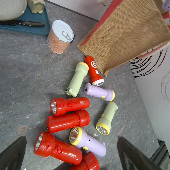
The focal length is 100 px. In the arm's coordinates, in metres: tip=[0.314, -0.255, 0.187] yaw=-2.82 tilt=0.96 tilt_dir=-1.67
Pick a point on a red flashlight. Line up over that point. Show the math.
Red flashlight: pixel (59, 148)
Where the gripper would land: (36, 131)
Error right in the image ≈ 0.047 m
Error up in the image ≈ -0.033 m
Image right, in the arm's axes = (cos(yaw), sin(yaw)) = (cos(-2.82), sin(-2.82)) = (-0.949, -0.316)
Image up, in the arm's axes = (-sin(yaw), cos(yaw)) = (0.316, -0.949)
Move = error right × image right + error up × image up = 0.047 × (-0.949, -0.316) + (-0.033) × (0.316, -0.949) = (-0.055, 0.016) m
Target = tip + move = (0.314, -0.255) + (-0.055, 0.016) = (0.259, -0.239) m
Length of the move = √((-0.055)² + 0.016²) = 0.057 m
Lined up before the move (within 0.02 m)? 0.057 ≥ 0.02, so no
